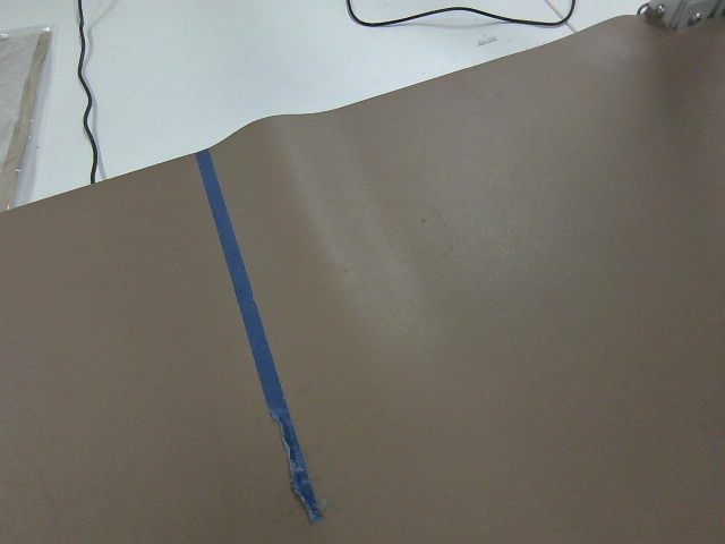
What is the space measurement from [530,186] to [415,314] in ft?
0.398

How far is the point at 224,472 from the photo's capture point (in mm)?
270

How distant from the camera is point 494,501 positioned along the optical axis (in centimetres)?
25.6

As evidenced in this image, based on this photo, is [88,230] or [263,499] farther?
[88,230]

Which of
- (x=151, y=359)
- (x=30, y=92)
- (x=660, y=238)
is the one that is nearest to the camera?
(x=151, y=359)

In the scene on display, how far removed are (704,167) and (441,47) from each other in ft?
1.052

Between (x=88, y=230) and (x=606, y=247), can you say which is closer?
(x=606, y=247)

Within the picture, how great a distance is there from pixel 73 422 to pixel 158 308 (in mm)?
76

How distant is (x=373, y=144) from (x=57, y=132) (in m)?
0.367

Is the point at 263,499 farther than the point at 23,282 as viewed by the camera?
No

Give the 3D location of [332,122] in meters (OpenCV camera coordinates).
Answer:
(-0.022, -0.111, 0.384)

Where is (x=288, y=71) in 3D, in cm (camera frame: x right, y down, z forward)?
(-8.1, -21.9, 56.8)

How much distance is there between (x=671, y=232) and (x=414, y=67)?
335mm

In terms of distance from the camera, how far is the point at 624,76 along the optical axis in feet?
1.284

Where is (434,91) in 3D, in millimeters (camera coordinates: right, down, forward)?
(53, -137, 394)

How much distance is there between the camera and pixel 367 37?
58.8 centimetres

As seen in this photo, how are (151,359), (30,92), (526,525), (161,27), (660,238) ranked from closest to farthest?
(526,525)
(151,359)
(660,238)
(30,92)
(161,27)

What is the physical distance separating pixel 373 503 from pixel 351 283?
0.123 metres

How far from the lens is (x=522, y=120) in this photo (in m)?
0.375

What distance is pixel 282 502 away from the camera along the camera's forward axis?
26.1cm

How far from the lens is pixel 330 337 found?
303 mm

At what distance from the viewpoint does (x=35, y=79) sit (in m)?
0.574

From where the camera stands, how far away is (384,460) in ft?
0.881
